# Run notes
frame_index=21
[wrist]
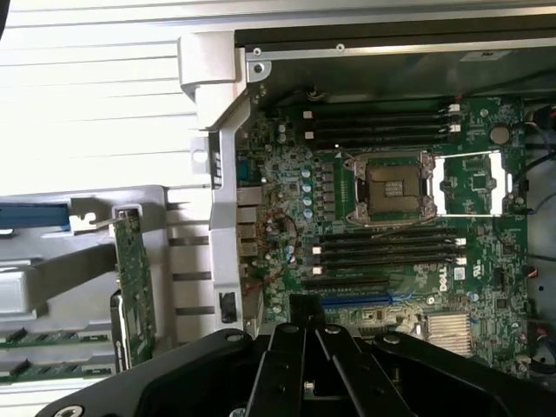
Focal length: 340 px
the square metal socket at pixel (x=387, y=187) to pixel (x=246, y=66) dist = 210 mm
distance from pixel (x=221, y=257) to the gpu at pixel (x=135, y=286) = 153 mm
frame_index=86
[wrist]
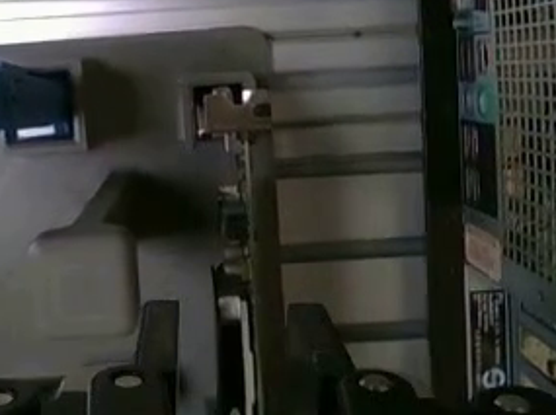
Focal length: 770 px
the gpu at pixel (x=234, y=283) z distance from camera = 283 mm
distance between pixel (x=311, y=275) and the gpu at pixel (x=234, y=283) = 90 mm
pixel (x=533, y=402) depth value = 113 mm
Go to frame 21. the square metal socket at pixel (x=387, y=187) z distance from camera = 354 mm
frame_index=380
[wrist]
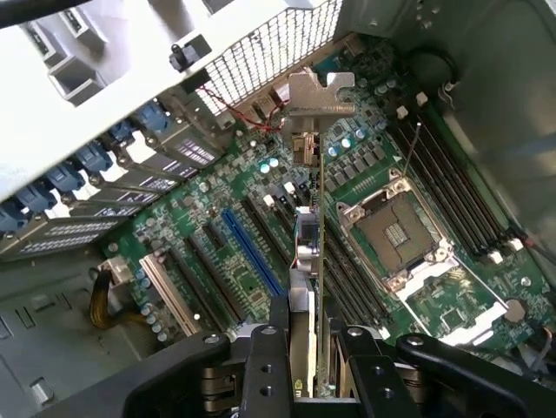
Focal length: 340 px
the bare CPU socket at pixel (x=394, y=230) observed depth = 302 mm
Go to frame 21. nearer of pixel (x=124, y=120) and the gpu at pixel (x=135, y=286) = The gpu at pixel (x=135, y=286)
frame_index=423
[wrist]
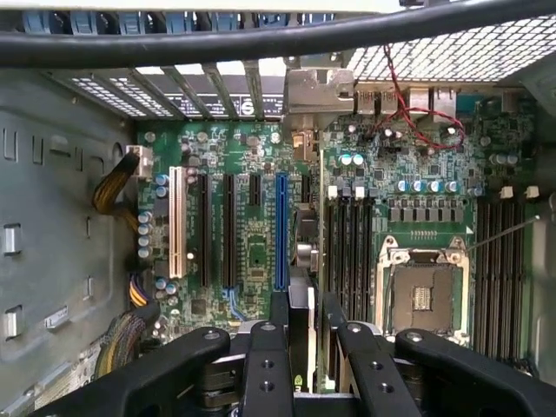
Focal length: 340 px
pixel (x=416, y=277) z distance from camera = 276 mm
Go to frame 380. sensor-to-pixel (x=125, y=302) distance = 303 mm
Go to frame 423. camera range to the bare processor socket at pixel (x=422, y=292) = 277 mm
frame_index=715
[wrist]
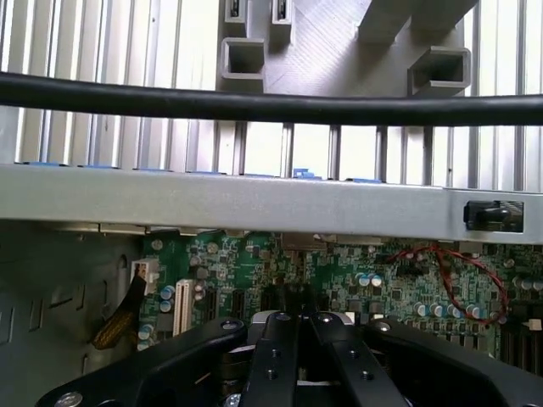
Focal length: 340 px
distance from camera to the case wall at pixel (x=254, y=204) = 102 mm
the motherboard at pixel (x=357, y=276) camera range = 252 mm
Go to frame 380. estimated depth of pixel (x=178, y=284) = 309 mm
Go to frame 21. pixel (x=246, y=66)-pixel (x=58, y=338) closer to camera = Pixel (x=246, y=66)
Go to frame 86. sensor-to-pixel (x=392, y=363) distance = 376 mm
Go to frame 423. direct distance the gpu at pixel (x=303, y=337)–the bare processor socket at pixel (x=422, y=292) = 181 mm
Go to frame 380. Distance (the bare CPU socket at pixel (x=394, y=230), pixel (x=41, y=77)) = 366 mm
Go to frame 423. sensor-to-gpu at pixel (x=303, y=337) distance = 132 mm
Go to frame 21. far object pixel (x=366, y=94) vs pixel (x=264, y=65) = Pixel (x=366, y=94)
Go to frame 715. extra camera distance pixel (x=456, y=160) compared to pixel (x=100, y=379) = 204 mm
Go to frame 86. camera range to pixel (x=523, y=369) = 350 mm
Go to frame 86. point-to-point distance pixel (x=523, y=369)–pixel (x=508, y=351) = 13 mm
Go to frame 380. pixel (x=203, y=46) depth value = 157 mm
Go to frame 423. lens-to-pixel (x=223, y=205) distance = 269 mm
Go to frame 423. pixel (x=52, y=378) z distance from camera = 183 mm
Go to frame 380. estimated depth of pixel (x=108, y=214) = 263 mm
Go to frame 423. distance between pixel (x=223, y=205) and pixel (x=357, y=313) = 138 mm
